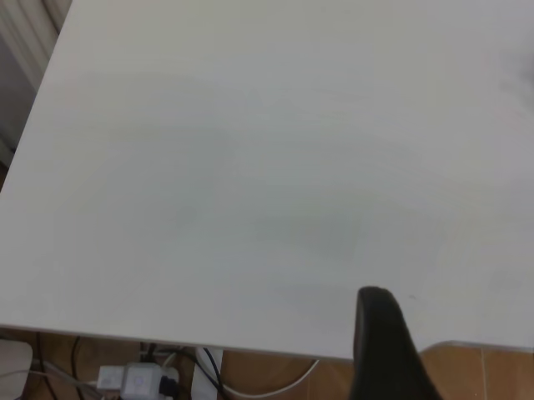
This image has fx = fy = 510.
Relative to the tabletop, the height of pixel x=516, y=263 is 0.0 cm.
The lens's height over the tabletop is 47.2 cm.
